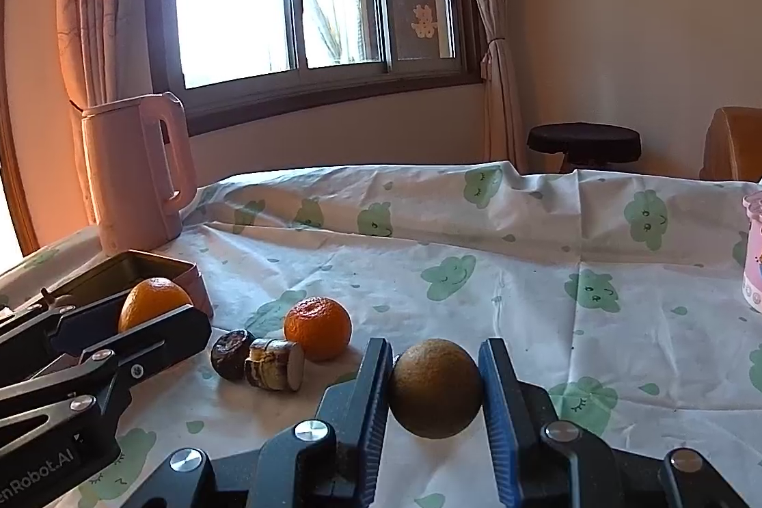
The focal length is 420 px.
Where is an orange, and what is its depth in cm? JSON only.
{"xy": [318, 324], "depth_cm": 26.2}
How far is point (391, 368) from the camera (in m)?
0.113
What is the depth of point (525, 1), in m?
2.270
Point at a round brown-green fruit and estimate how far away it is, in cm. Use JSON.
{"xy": [435, 389], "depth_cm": 10.1}
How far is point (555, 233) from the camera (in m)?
0.390
